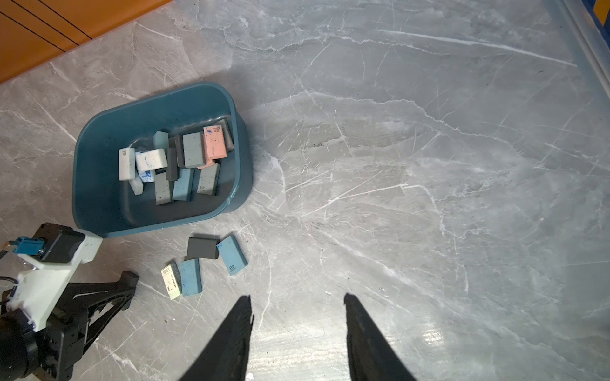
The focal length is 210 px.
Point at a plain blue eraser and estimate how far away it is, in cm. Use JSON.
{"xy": [229, 250], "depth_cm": 29.1}
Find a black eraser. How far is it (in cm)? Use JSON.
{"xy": [202, 246], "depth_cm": 30.1}
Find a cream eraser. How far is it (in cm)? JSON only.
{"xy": [125, 152], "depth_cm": 31.6}
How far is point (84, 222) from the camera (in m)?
0.283
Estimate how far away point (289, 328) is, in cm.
27.1
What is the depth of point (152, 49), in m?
0.386
